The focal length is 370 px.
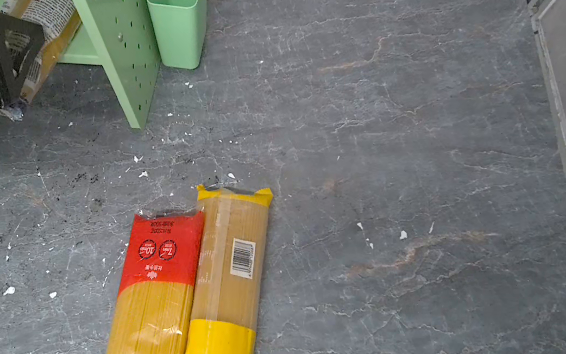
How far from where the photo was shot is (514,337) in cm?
40.4

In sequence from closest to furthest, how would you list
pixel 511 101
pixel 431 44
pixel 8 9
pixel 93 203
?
pixel 8 9
pixel 93 203
pixel 511 101
pixel 431 44

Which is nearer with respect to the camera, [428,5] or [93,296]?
[93,296]

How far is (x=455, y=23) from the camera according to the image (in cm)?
60.0

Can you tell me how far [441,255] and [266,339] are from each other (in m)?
0.214

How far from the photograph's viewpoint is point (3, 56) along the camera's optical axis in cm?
25.4

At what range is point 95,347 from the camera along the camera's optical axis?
345 mm

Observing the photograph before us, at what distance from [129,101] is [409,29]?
41.5cm

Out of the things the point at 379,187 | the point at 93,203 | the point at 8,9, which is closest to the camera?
the point at 8,9

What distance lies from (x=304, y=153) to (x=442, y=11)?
1.036 ft

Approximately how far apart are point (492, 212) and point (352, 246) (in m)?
0.169

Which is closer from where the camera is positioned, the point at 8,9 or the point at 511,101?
the point at 8,9

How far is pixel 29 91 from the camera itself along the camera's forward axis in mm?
311

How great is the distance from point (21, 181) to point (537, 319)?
604mm

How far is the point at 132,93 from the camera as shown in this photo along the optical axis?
0.421 meters

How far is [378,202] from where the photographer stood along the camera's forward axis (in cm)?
45.6

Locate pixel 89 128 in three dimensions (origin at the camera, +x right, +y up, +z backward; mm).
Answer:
(-262, 61, -460)

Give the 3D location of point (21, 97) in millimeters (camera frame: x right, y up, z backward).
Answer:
(-237, 68, -302)

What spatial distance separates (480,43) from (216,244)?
0.469 metres

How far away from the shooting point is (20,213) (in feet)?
1.305

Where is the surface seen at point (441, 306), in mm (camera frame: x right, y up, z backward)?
(163, -129, -409)

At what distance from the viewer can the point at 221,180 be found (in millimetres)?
446

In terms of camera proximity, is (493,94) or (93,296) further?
(493,94)
